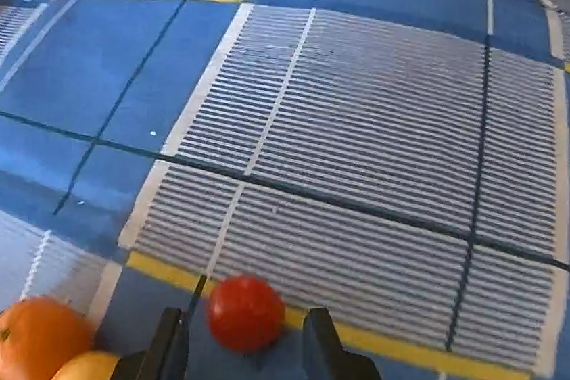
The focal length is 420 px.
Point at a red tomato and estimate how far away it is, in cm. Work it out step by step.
Pixel: (244, 308)
Endpoints: (220, 283), (268, 345)
Span in the image = √((268 - 220)² + (345 - 283)²) = 78 px
Actual span ≈ 2.6 cm
Distance = focal length × actual span / span in the image = 420 × 2.6 / 78 = 14.0 cm
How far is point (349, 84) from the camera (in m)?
0.179
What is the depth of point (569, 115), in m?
0.149
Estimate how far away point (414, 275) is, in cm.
14.0
